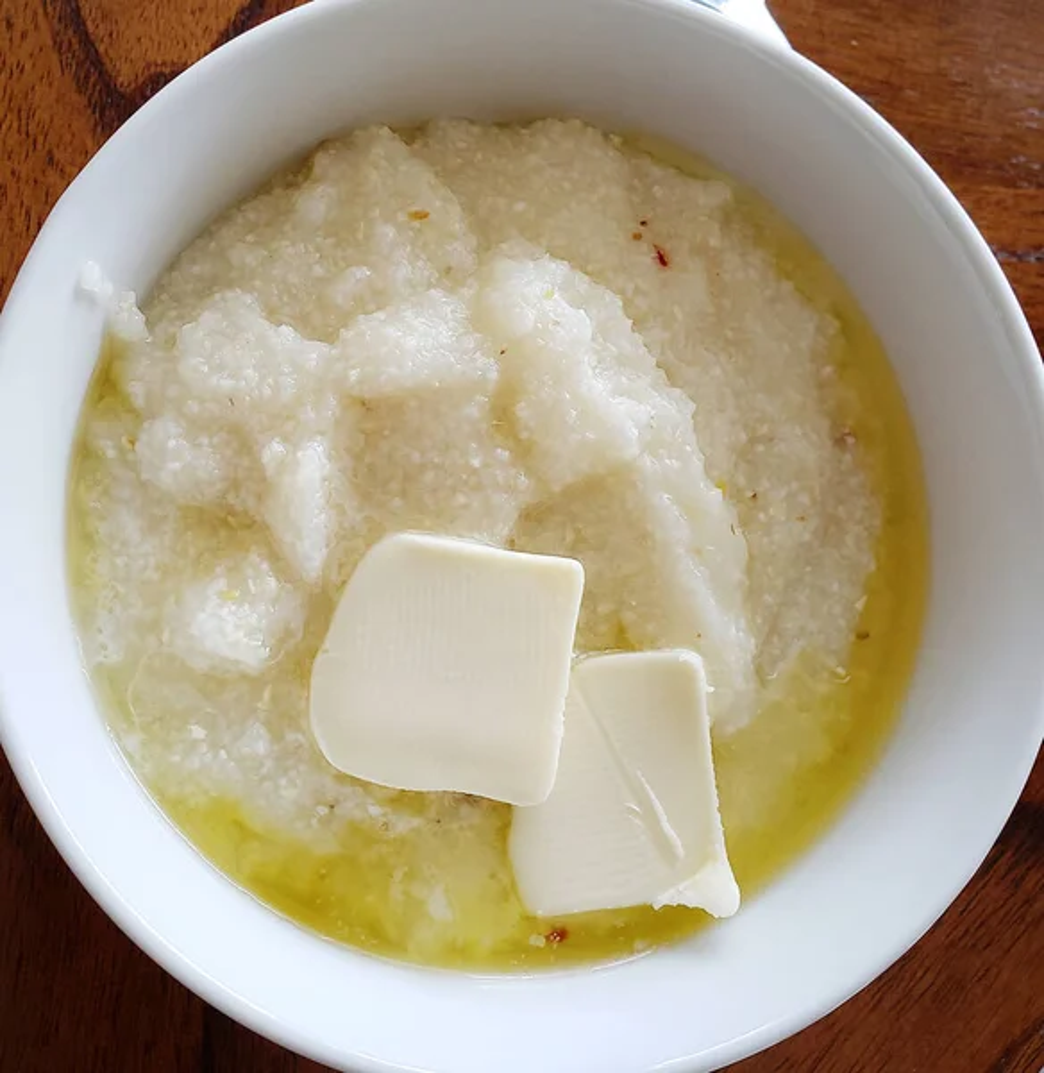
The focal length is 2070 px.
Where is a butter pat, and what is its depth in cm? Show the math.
Pixel: (449, 669)
Edges: (342, 769), (567, 558)
Apparent size = sqrt((567 - 342)**2 + (769 - 558)**2) = 308 px
Real size ~ 3.9 cm
Distance from the camera = focal length * real size / apparent size = 2070 * 3.9 / 308 = 26.2 cm
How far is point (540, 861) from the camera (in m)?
0.267
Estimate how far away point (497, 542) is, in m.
0.266
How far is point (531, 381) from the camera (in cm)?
26.3
